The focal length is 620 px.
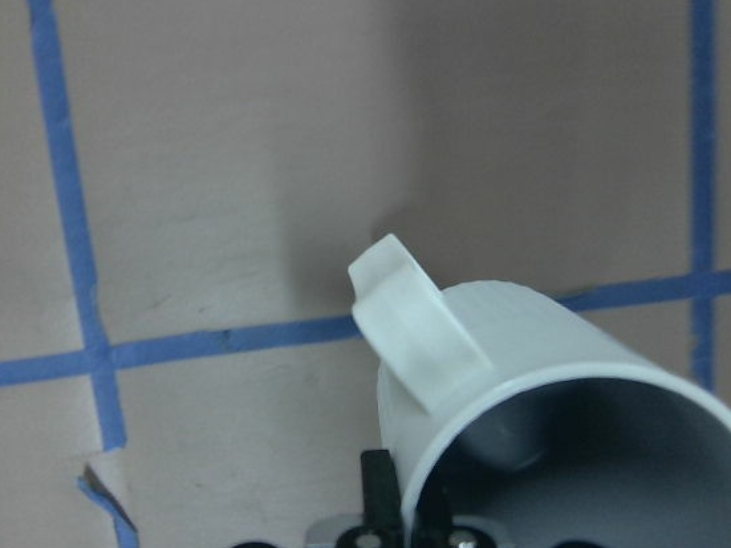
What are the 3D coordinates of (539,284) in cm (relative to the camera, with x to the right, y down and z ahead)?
(6.9, 0.4, 24.5)

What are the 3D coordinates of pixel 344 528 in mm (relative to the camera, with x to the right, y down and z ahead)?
(-4, 51, 123)

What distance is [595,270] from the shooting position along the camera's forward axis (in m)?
0.245

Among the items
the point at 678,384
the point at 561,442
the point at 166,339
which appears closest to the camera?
the point at 678,384

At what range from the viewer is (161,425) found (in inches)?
9.66

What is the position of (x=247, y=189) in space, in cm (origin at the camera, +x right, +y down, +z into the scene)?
(-4.5, -3.2, 23.3)

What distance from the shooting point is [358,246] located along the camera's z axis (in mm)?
239

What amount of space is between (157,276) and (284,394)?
6.8cm

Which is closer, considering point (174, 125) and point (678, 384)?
point (678, 384)

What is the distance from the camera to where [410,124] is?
0.232 metres

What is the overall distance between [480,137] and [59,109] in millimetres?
158

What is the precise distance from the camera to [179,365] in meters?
0.242

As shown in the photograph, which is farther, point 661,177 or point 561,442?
point 661,177

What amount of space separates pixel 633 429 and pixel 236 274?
0.485 feet

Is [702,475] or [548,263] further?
[548,263]

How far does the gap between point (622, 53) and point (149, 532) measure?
0.266 metres

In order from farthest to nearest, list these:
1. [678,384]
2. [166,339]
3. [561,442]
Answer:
1. [166,339]
2. [561,442]
3. [678,384]

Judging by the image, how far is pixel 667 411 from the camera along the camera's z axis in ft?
0.567

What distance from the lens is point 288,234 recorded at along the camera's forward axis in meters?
0.236

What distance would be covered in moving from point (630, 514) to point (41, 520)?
8.77 inches

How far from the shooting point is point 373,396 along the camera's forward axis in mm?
248

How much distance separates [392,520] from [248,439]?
13.6 centimetres

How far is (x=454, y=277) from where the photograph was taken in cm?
24.3
